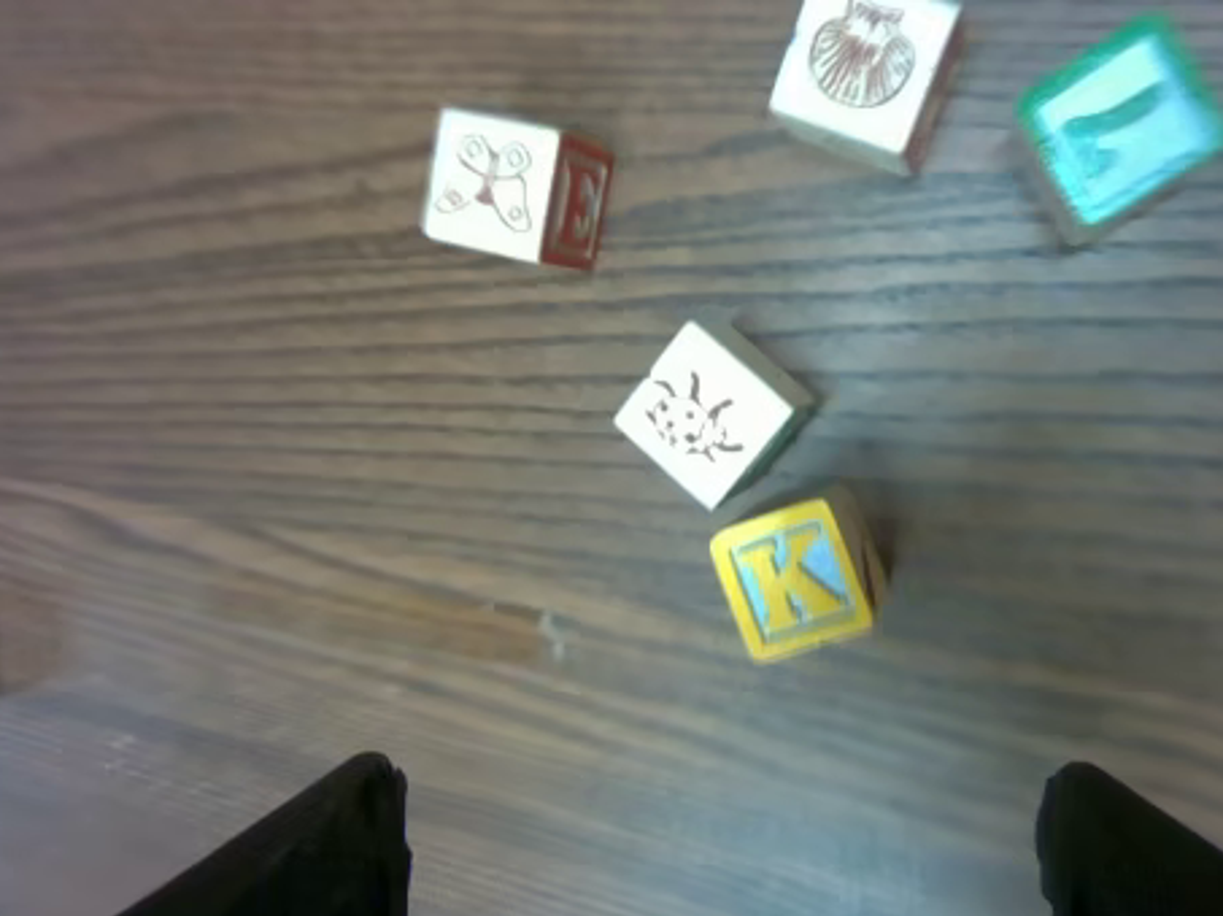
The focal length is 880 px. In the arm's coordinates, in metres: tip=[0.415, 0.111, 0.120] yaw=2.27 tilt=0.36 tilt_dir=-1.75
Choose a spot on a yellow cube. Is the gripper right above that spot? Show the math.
Yellow cube: at (797, 557)
Spot straight below the gripper: (854, 581)
Offset right in the image ≈ -0.012 m
Offset up in the image ≈ 0.005 m
Image right, in the arm's axes = (cos(yaw), sin(yaw)) = (cos(2.27), sin(2.27)) = (-0.644, 0.765)
Image up, in the arm's axes = (-sin(yaw), cos(yaw)) = (-0.765, -0.644)
Move = offset right × image right + offset up × image up = -0.012 × (-0.644, 0.765) + 0.005 × (-0.765, -0.644) = (0.004, -0.012) m
Target = tip + move = (0.415, 0.111) + (0.004, -0.012) = (0.419, 0.099) m
Length of the move = √(0.004² + (-0.012)²) = 0.013 m
Lined up (within 0.02 m)? 0.013 < 0.02, so yes
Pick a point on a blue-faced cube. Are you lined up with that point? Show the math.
Blue-faced cube: at (1121, 122)
Spot straight below the gripper: (854, 581)
Offset right in the image ≈ 0.048 m
Offset up in the image ≈ 0.091 m
Image right, in the arm's axes = (cos(yaw), sin(yaw)) = (cos(2.27), sin(2.27)) = (-0.644, 0.765)
Image up, in the arm's axes = (-sin(yaw), cos(yaw)) = (-0.765, -0.644)
Move = offset right × image right + offset up × image up = 0.048 × (-0.644, 0.765) + 0.091 × (-0.765, -0.644) = (-0.101, -0.022) m
Target = tip + move = (0.415, 0.111) + (-0.101, -0.022) = (0.314, 0.089) m
Length of the move = √((-0.101)² + (-0.022)²) = 0.103 m
Lined up (within 0.02 m)? 0.103 ≥ 0.02, so no
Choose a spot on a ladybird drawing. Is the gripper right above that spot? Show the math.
Ladybird drawing: at (865, 52)
Spot straight below the gripper: (854, 581)
Offset right in the image ≈ 0.000 m
Offset up in the image ≈ 0.107 m
Image right, in the arm's axes = (cos(yaw), sin(yaw)) = (cos(2.27), sin(2.27)) = (-0.644, 0.765)
Image up, in the arm's axes = (-sin(yaw), cos(yaw)) = (-0.765, -0.644)
Move = offset right × image right + offset up × image up = 0.000 × (-0.644, 0.765) + 0.107 × (-0.765, -0.644) = (-0.082, -0.069) m
Target = tip + move = (0.415, 0.111) + (-0.082, -0.069) = (0.333, 0.042) m
Length of the move = √((-0.082)² + (-0.069)²) = 0.107 m
Lined up (within 0.02 m)? 0.107 ≥ 0.02, so no
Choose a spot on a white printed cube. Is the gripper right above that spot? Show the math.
White printed cube: at (714, 414)
Spot straight below the gripper: (854, 581)
Offset right in the image ≈ -0.031 m
Offset up in the image ≈ 0.035 m
Image right, in the arm's axes = (cos(yaw), sin(yaw)) = (cos(2.27), sin(2.27)) = (-0.644, 0.765)
Image up, in the arm's axes = (-sin(yaw), cos(yaw)) = (-0.765, -0.644)
Move = offset right × image right + offset up × image up = -0.031 × (-0.644, 0.765) + 0.035 × (-0.765, -0.644) = (-0.007, -0.046) m
Target = tip + move = (0.415, 0.111) + (-0.007, -0.046) = (0.408, 0.065) m
Length of the move = √((-0.007)² + (-0.046)²) = 0.047 m
Lined up (within 0.02 m)? 0.047 ≥ 0.02, so no
